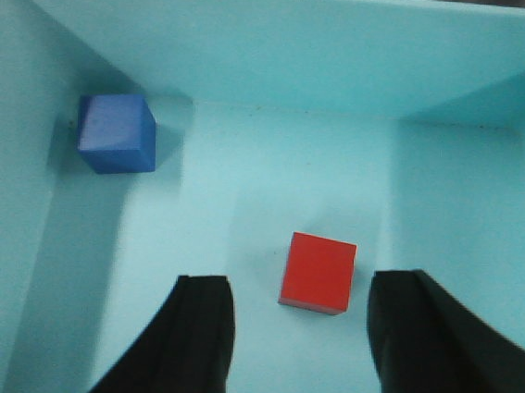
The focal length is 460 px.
### If you flipped this picture across its vertical axis, on which side of the red cube at (319, 267) would the blue cube at (116, 122) be: left or right?
right

### In a left-right mirrored copy of the photo, which side of the blue cube at (116, 122) is the red cube at (319, 267) on, left or right?
left

### If a gradient fades the image to black at its top edge, which of the blue cube at (116, 122) or the red cube at (319, 267) would be dimmed more?
the blue cube

### Is the turquoise tub at (417, 131) lost if only the left half of the frame is kept?
yes

